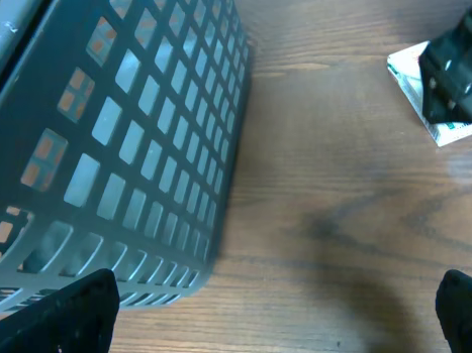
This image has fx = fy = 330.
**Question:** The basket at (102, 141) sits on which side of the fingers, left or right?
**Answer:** left

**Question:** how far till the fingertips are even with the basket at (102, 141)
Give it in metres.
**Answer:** 0.092 m

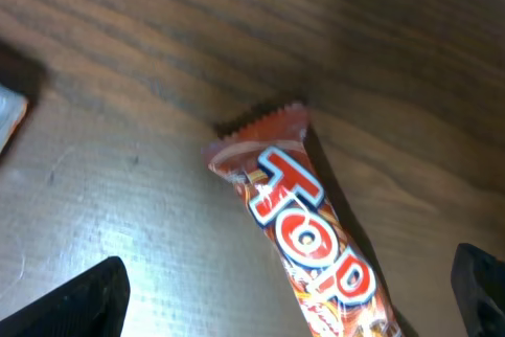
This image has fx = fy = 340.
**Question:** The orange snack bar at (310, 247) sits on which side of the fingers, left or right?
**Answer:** right

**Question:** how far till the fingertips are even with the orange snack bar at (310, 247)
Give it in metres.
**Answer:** 0.052 m

